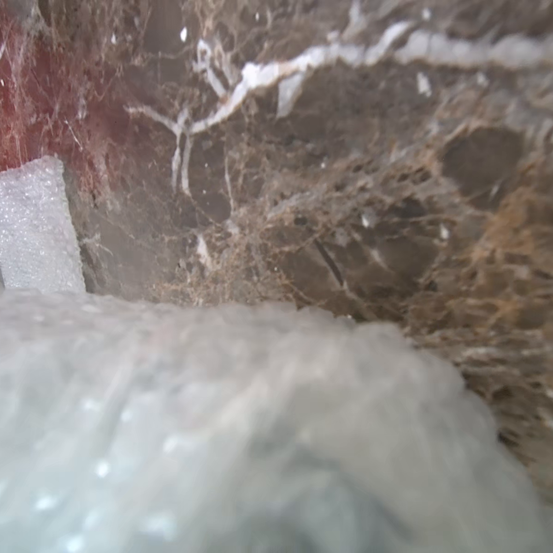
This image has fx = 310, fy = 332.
Q: Quick check: fingertips to the bubble wrap sheet at <22, 197>, along the approach axis, how far?
a. 0.193 meters
b. 0.104 meters
A: a. 0.193 meters
Q: sideways and vertical correction to aim the gripper at the bubble wrap sheet at <22, 197>?
a. right 0.254 meters and up 0.027 meters
b. left 0.254 meters and up 0.027 meters
c. left 0.254 meters and down 0.027 meters
d. right 0.254 meters and down 0.027 meters
A: b. left 0.254 meters and up 0.027 meters
